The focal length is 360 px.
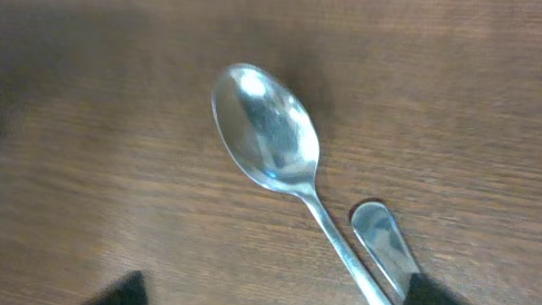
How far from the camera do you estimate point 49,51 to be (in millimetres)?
206

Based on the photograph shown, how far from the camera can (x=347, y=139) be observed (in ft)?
0.587

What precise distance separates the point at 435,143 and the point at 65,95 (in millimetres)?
199

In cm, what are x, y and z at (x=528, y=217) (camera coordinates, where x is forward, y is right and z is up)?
(16.4, 11.9, -3.0)

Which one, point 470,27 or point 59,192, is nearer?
point 470,27

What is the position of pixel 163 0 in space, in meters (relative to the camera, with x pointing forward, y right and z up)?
(0.199, -0.059, 0.083)

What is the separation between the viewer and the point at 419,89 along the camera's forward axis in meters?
0.176

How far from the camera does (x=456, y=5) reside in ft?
0.582

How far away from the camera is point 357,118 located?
0.179m

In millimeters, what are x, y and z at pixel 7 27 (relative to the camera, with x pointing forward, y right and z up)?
(212, -154, 73)

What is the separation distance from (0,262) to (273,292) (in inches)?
6.01

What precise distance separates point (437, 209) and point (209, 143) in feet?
0.385

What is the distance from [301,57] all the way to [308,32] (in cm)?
1.3

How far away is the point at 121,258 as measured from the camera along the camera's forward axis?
18.9cm

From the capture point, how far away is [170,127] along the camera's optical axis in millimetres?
192

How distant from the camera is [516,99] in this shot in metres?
0.169

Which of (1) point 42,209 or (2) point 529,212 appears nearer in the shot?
(2) point 529,212

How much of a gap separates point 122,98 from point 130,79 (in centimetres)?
1.1

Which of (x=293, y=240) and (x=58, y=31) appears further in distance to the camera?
(x=58, y=31)

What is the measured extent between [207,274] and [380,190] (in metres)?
0.096

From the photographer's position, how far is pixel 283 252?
0.585 feet
